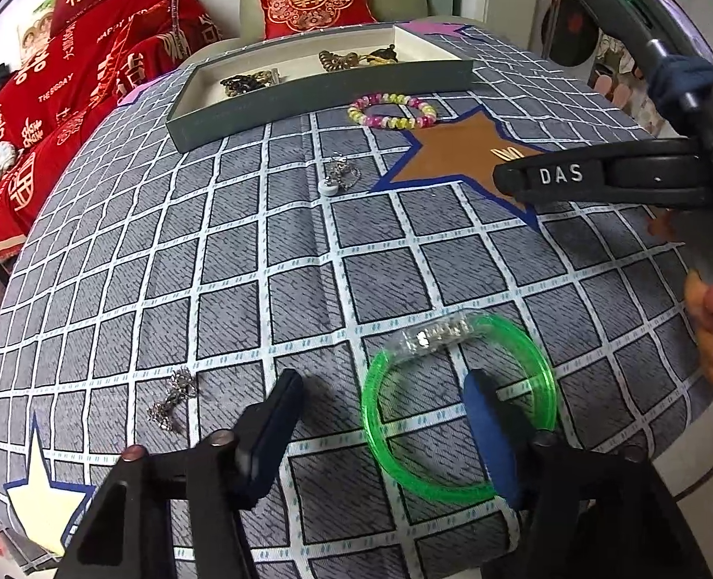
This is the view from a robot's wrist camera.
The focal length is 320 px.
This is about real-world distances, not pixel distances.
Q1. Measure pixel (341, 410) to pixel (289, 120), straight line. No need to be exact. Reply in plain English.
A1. Measured in 3D, the distance from pixel (341, 410) to pixel (289, 120) is 9 inches.

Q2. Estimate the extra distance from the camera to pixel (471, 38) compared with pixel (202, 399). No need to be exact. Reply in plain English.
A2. Along the optical axis, pixel (471, 38) is offset behind pixel (202, 399) by 12 inches.

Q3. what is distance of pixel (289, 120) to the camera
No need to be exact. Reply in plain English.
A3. The picture puts pixel (289, 120) at a depth of 10 inches.

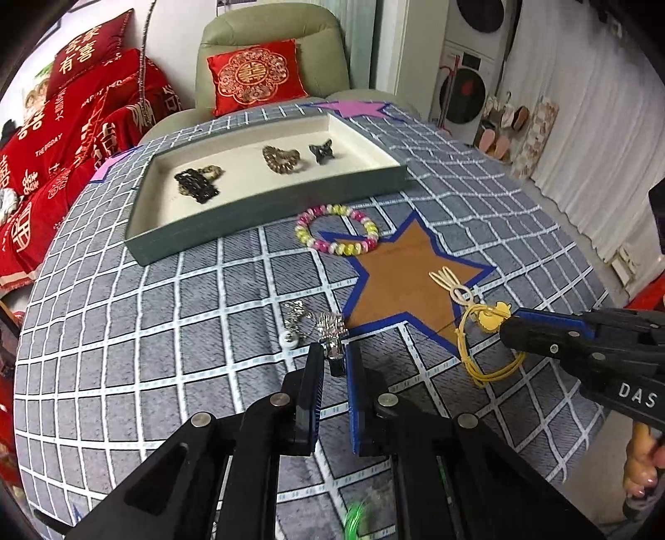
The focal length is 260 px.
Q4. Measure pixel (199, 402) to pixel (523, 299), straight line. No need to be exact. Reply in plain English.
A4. Measured in 3D, the distance from pixel (199, 402) to pixel (523, 299) is 11 inches.

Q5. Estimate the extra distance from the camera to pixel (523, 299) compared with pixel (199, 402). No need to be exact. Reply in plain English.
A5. Along the optical axis, pixel (523, 299) is offset behind pixel (199, 402) by 2 inches.

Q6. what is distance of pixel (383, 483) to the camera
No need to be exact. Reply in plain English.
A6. The picture puts pixel (383, 483) at a depth of 4 inches.

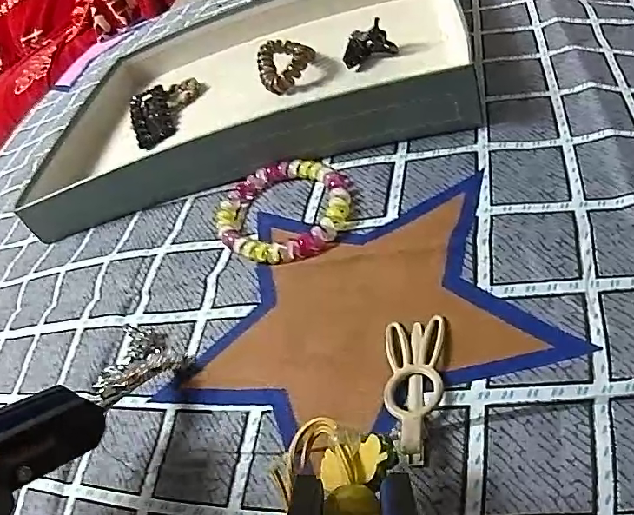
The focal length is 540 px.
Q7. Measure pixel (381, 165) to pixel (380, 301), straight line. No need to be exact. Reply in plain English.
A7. Measured in 3D, the distance from pixel (381, 165) to pixel (380, 301) is 3 inches.

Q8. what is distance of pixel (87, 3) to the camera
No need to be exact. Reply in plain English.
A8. The picture puts pixel (87, 3) at a depth of 46 inches.

